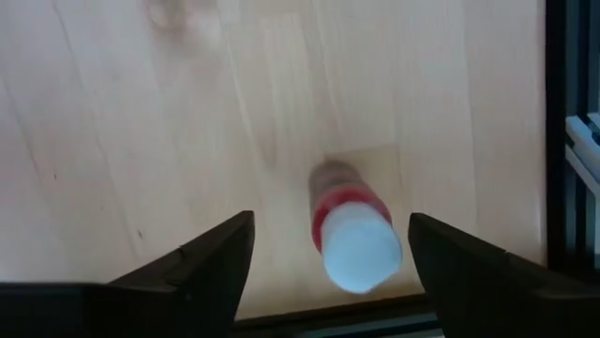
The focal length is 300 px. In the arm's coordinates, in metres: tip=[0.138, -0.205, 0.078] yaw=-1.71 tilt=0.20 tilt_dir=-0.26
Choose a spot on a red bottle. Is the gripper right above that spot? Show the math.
Red bottle: at (352, 234)
Going straight down, the gripper lands at: (330, 225)
Error right in the image ≈ 0.006 m
Error up in the image ≈ 0.000 m
Image right, in the arm's axes = (cos(yaw), sin(yaw)) = (cos(-1.71), sin(-1.71)) = (-0.139, -0.990)
Image up, in the arm's axes = (-sin(yaw), cos(yaw)) = (0.990, -0.139)
Move = error right × image right + error up × image up = 0.006 × (-0.139, -0.990) + 0.000 × (0.990, -0.139) = (-0.001, -0.006) m
Goal = tip + move = (0.138, -0.205) + (-0.001, -0.006) = (0.137, -0.211) m
Distance to move = √((-0.001)² + (-0.006)²) = 0.006 m
Lined up (within 0.02 m)? 0.006 < 0.02, so yes
